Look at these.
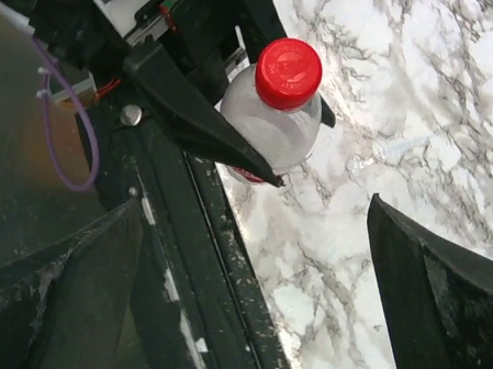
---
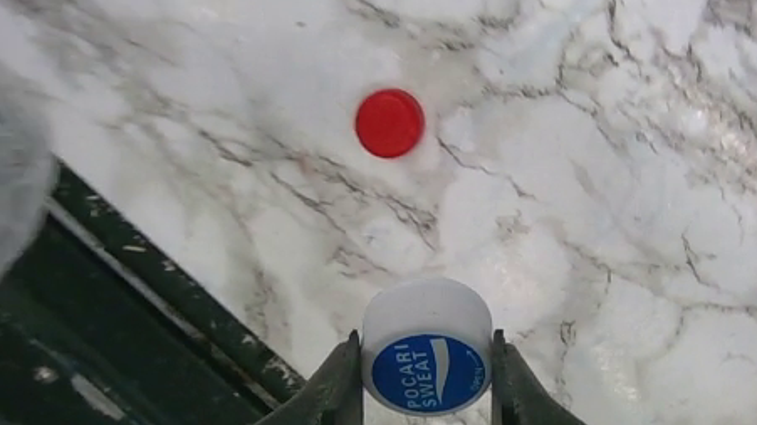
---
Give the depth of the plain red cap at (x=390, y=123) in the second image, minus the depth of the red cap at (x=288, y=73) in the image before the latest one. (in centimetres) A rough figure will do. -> 10 cm.
